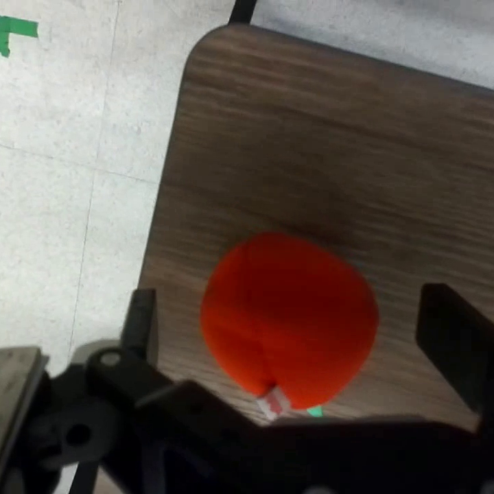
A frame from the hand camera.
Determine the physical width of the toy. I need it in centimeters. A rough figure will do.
My estimate is 5 centimetres.
